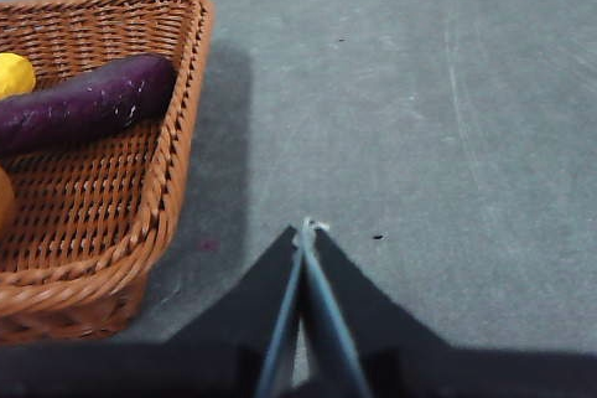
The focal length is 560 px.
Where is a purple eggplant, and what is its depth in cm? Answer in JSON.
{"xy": [97, 103], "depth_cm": 32.6}
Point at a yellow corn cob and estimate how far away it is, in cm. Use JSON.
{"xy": [6, 75], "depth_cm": 35.9}
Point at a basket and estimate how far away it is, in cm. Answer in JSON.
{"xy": [97, 202], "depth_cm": 31.0}
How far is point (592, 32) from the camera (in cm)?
47.8
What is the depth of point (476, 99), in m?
0.40
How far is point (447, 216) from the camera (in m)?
0.30
